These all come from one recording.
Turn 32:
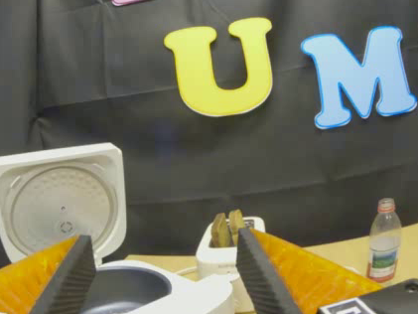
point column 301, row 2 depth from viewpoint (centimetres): 86.8
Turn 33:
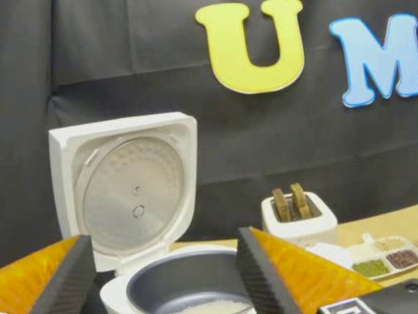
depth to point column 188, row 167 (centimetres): 55.6
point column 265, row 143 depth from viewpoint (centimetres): 97.4
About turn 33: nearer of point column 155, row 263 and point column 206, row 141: point column 155, row 263
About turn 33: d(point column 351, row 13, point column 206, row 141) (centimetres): 67.6
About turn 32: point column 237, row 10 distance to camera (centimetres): 91.0
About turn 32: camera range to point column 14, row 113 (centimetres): 99.0
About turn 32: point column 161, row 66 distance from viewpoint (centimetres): 98.5
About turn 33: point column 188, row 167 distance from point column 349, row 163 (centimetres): 62.1
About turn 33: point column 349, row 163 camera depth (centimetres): 94.8
